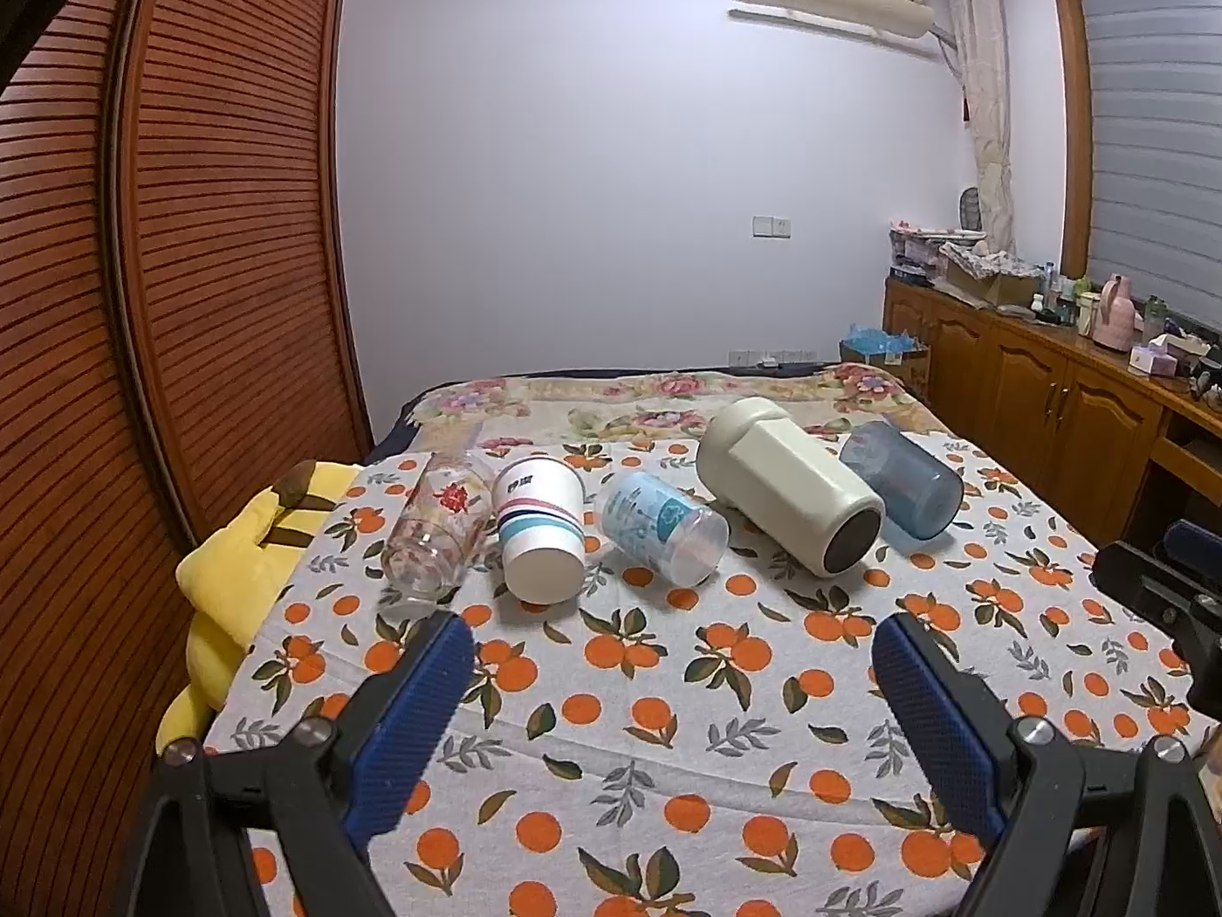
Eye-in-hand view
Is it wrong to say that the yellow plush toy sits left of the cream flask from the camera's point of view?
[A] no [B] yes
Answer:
A
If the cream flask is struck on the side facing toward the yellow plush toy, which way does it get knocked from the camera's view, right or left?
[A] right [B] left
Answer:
A
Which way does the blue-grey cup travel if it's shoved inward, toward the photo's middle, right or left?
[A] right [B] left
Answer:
B
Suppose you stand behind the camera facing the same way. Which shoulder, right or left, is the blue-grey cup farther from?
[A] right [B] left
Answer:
B
